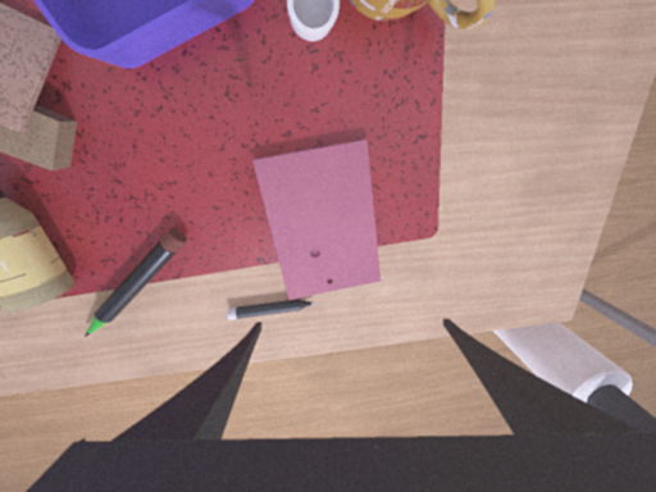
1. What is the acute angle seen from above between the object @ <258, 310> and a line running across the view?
4 deg
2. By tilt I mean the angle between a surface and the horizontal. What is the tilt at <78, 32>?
90 deg
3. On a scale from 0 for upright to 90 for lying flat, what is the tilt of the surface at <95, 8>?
90 deg
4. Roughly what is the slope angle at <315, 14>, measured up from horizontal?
0 deg
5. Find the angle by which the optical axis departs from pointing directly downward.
24 deg
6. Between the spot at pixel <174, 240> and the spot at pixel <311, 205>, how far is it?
0.122 meters
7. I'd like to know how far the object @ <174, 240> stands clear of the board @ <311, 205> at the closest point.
0.075 meters
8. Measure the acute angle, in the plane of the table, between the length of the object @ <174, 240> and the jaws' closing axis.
42 deg
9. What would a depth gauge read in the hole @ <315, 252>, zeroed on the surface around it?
0.004 meters
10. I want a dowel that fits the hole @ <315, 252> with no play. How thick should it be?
0.010 meters
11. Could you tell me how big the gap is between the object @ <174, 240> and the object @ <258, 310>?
0.073 meters
